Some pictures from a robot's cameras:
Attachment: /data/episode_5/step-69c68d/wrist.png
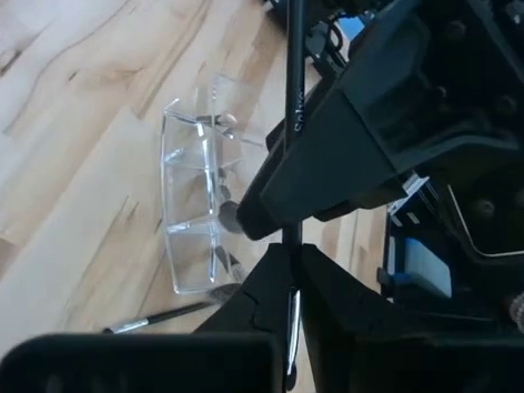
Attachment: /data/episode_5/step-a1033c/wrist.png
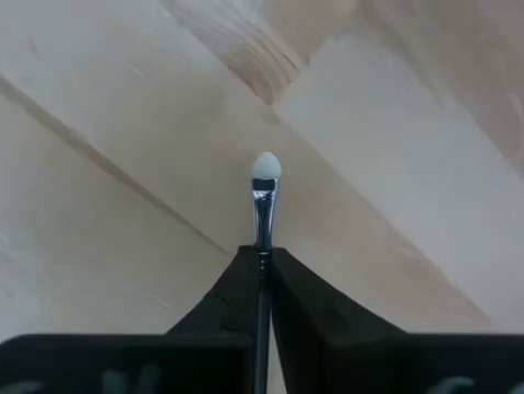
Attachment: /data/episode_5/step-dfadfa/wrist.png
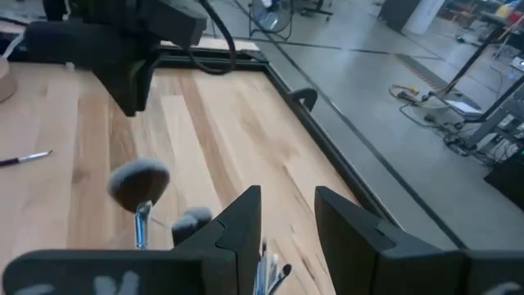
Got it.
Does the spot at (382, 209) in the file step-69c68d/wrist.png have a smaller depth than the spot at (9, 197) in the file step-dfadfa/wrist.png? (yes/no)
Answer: no
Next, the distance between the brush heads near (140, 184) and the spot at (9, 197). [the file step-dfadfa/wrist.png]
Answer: about 20.4cm
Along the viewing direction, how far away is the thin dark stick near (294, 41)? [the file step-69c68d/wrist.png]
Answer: about 9.2cm
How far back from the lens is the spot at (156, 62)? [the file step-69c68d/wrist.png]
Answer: about 36.3cm
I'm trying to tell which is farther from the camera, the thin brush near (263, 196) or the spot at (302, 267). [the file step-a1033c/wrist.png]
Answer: the thin brush near (263, 196)
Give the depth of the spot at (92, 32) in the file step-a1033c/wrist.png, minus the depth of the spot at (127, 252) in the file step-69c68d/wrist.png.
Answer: -20.4cm
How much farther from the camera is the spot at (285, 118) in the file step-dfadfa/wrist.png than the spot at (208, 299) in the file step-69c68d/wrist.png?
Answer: 21.8cm
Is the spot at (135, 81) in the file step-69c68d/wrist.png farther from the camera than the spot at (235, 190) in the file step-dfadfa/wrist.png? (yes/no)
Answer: no
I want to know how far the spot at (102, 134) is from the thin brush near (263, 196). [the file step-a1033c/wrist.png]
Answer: about 5.2cm
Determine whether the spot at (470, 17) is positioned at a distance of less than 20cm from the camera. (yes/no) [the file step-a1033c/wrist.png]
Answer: yes
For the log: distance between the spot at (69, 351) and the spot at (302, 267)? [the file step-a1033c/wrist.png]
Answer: about 6.4cm
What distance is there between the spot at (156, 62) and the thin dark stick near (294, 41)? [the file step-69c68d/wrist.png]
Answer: about 31.0cm
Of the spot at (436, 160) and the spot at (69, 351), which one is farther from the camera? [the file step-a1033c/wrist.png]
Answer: the spot at (436, 160)
